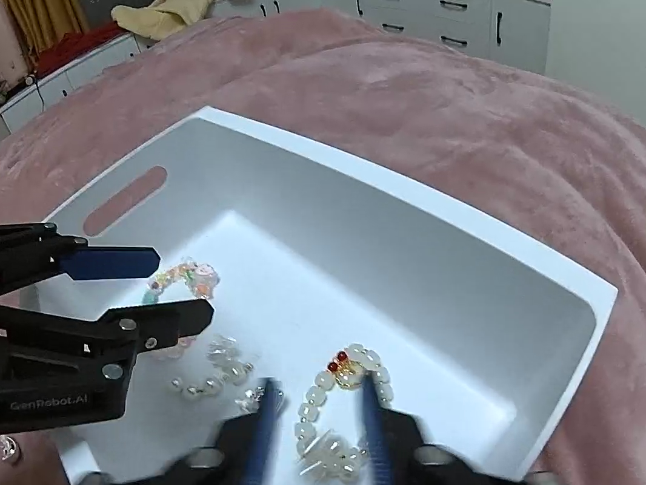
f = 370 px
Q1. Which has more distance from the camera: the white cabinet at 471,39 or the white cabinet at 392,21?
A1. white cabinet at 392,21

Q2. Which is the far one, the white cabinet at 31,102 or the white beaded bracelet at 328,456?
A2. white cabinet

